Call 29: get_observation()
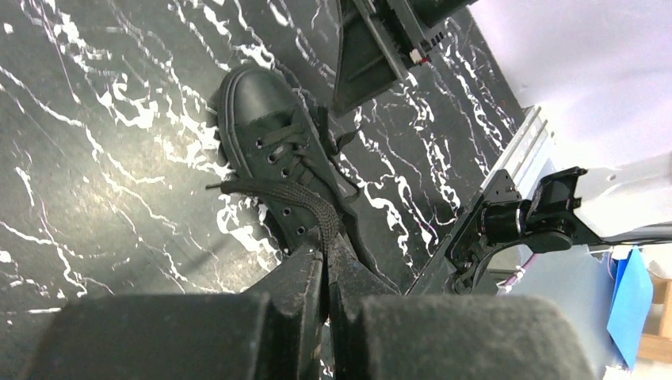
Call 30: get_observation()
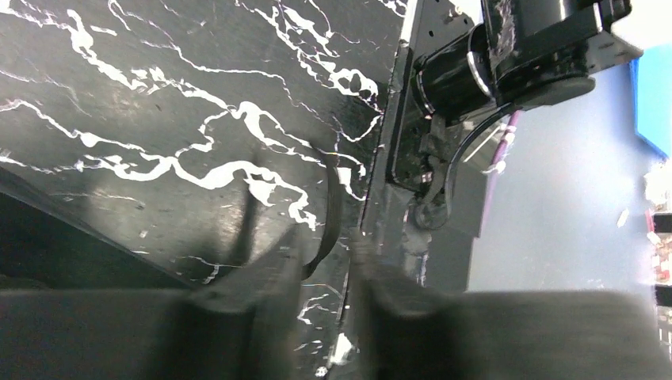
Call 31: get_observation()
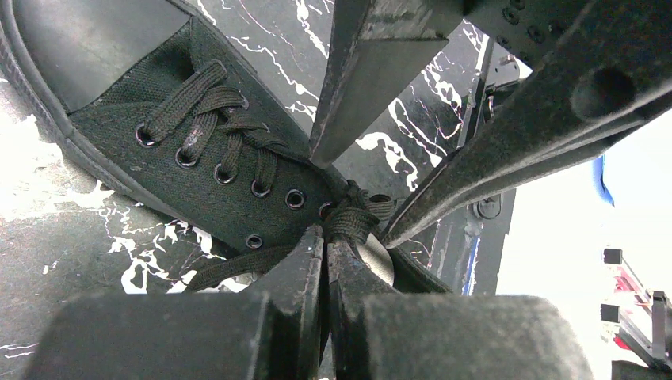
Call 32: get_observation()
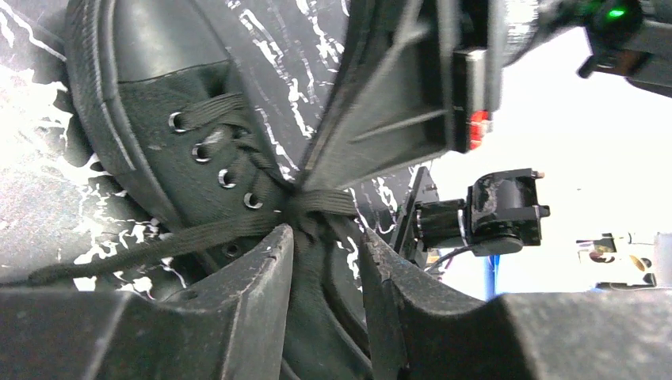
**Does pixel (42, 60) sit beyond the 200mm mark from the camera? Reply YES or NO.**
NO.

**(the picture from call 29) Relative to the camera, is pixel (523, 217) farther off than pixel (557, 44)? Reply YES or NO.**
NO.

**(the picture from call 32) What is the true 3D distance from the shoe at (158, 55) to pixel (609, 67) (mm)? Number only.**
235

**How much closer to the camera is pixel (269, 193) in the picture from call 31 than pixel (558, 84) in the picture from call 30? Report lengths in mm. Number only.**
47

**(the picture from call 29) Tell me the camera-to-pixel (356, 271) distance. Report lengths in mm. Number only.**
95

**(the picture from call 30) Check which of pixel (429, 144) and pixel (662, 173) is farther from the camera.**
pixel (662, 173)

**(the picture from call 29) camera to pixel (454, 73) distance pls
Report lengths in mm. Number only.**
520

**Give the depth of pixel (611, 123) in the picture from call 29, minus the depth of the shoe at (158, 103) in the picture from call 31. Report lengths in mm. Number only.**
452

